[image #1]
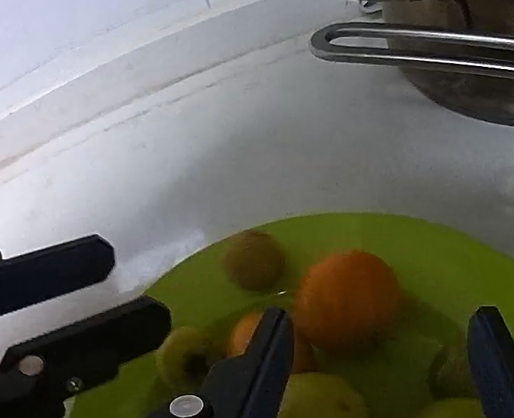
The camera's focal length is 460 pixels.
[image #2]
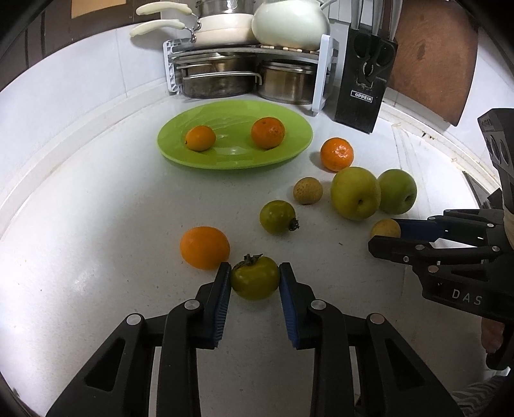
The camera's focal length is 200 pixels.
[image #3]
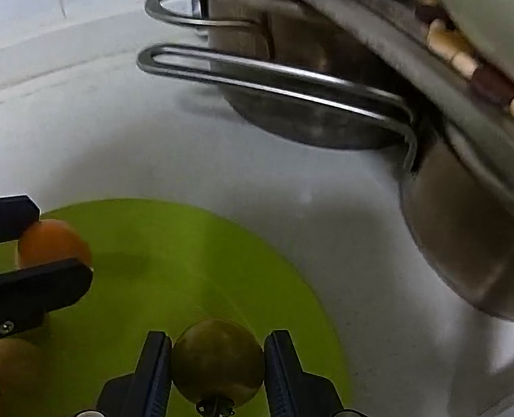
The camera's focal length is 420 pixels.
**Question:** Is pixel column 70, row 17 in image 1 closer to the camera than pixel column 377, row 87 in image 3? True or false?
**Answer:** False.

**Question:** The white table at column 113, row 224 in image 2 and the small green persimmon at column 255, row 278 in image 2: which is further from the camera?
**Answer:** white table

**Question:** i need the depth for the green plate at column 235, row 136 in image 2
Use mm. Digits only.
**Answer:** 260

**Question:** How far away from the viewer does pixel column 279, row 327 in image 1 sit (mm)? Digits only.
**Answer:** 113

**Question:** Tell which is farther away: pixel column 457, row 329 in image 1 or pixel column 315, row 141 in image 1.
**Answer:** pixel column 315, row 141 in image 1

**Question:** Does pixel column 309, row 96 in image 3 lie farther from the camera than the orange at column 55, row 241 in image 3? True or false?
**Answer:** True.

